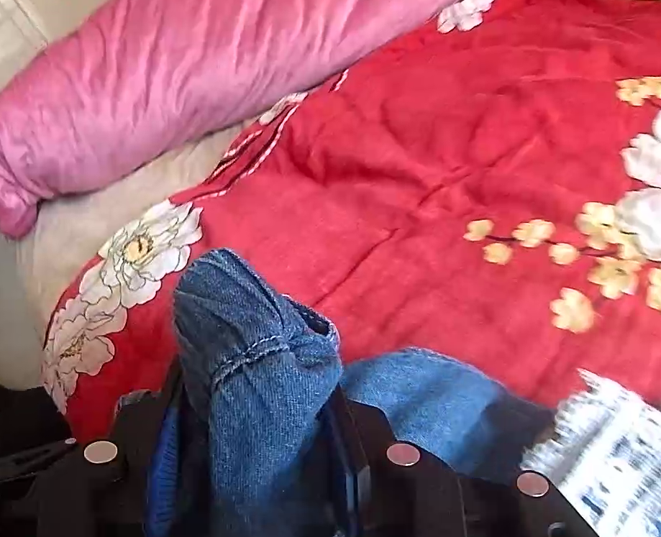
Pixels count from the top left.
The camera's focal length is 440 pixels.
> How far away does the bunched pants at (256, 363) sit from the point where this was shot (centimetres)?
9.8
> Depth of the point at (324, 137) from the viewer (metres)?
0.362
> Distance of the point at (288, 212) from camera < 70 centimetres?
yes
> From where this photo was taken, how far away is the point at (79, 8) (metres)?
1.551
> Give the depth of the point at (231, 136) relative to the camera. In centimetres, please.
48.2
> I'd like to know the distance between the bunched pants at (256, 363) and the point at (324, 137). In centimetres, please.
29.5
